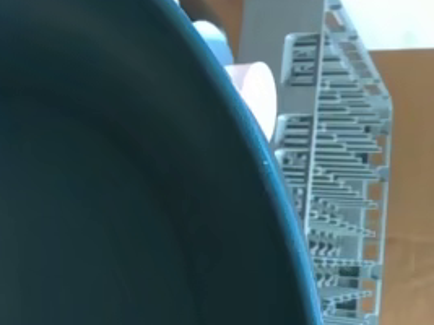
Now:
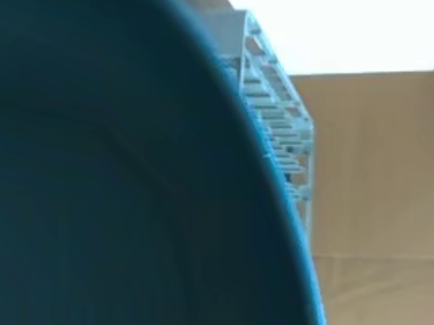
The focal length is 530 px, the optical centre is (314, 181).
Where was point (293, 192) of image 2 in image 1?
[369, 173]
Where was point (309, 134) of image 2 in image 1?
[388, 112]
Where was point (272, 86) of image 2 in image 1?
[351, 64]
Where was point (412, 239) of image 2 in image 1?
out of view
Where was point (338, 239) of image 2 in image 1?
[417, 222]
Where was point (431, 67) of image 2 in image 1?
out of view
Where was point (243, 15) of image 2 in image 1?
out of view
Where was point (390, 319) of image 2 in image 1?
out of view
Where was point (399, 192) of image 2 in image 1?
out of view
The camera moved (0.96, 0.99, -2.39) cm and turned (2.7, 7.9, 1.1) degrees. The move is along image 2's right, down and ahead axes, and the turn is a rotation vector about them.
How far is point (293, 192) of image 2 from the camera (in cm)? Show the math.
Same point in image 1: (369, 173)
Lens distortion: small
Corrected for the turn = (369, 173) rotated by (-2.7, -7.9, -1.1) degrees = (296, 198)
Shift in y = 198 - 192 = 6 px, too small to triangulate
Depth by eye: about 104.1 cm
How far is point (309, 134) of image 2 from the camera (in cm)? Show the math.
Same point in image 1: (388, 112)
Lens distortion: small
Corrected for the turn = (388, 112) rotated by (-2.7, -7.9, -1.1) degrees = (313, 137)
Shift in x = 313 - 309 = 4 px, too small to triangulate
Depth by eye: about 107.1 cm
